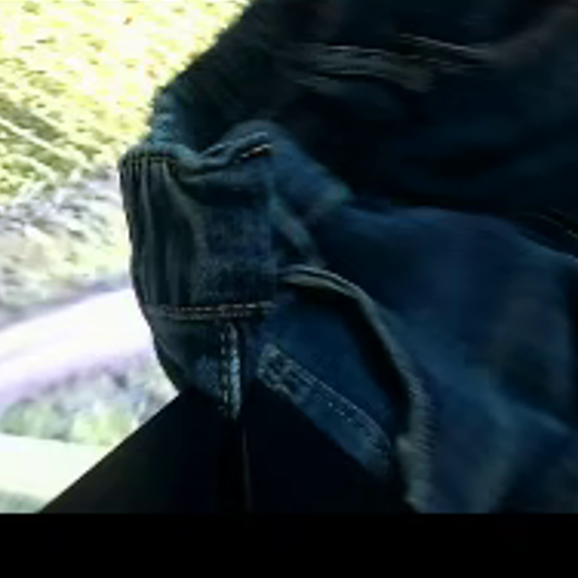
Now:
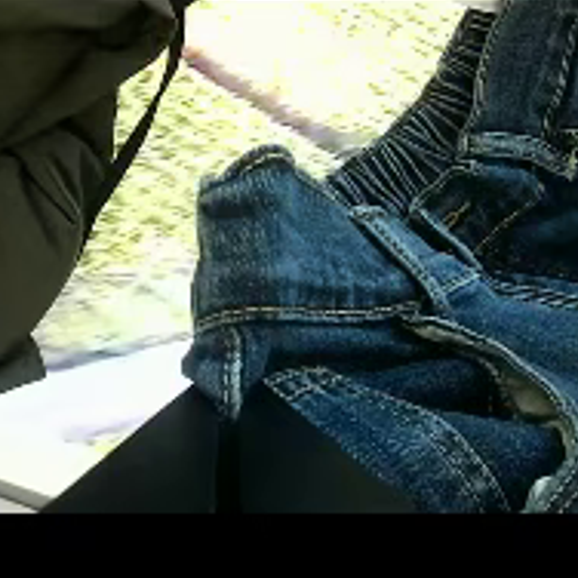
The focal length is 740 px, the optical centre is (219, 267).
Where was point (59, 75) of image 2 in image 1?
out of view
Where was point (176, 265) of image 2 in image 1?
out of view
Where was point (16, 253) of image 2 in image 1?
out of view
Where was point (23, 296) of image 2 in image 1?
out of view
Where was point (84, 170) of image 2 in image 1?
out of view
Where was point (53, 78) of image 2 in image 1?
out of view
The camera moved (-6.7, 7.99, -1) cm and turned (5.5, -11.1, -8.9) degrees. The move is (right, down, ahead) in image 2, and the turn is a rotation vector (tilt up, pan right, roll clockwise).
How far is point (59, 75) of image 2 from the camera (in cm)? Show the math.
Match in image 1: out of view, so can't triangulate
Depth by eye: about 31.1 cm
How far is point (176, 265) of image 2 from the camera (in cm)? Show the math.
Match in image 1: out of view, so can't triangulate
Depth by eye: about 36.3 cm
